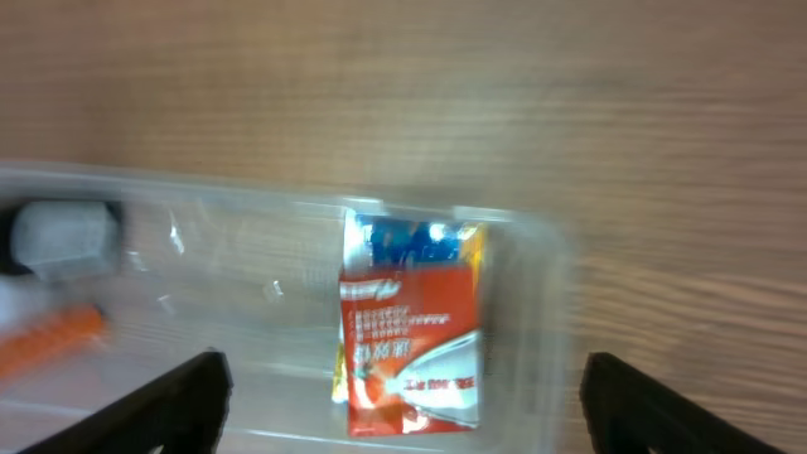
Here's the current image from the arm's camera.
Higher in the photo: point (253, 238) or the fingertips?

point (253, 238)

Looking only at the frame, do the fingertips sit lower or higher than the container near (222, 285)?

lower

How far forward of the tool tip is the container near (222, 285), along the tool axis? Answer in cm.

~16.8 cm

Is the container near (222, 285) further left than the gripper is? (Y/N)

Y

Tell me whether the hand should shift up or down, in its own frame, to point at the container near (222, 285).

down

